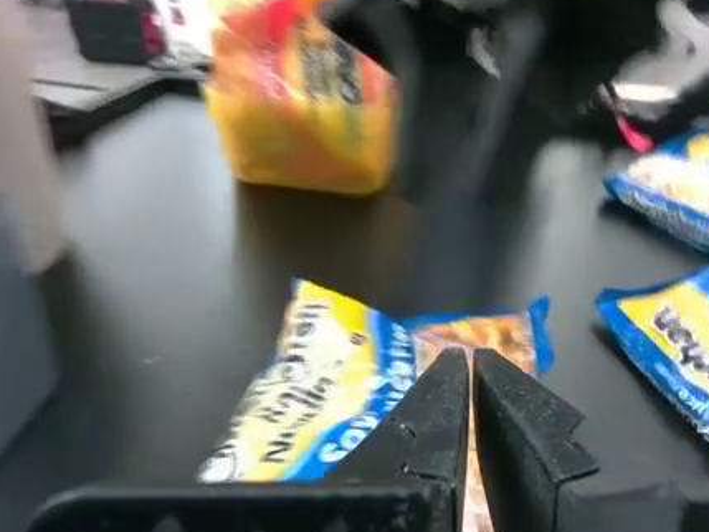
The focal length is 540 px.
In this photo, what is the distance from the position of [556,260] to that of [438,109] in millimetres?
138

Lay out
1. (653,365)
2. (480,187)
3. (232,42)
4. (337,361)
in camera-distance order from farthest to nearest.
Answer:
(232,42) > (653,365) > (337,361) > (480,187)

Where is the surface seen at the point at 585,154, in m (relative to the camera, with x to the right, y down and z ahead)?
(0.192, -0.093, 0.425)

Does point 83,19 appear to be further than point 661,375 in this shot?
Yes

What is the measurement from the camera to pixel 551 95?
0.17 metres

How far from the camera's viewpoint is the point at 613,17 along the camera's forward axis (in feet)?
0.51

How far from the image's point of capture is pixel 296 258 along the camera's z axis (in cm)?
31.4

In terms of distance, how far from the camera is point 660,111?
0.45 metres

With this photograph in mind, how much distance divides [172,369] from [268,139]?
0.585ft

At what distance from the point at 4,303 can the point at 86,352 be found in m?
0.06

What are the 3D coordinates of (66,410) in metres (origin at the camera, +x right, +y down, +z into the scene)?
(-0.116, 0.059, 0.232)

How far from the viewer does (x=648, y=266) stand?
0.29 m

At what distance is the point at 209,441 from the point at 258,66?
0.760 feet

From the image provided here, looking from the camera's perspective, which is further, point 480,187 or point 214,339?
point 214,339

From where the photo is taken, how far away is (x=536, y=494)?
0.06m

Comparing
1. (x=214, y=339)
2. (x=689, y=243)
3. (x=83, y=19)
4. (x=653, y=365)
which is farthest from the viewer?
(x=83, y=19)

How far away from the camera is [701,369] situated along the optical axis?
20.4 centimetres

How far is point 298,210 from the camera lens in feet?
1.18

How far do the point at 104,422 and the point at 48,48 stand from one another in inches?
176.25

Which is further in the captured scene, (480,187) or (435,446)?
(480,187)

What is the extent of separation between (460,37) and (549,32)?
0.215 ft

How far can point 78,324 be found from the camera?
27.7cm

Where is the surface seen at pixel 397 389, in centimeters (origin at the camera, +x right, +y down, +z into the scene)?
(1.5, 4.2, 18.2)
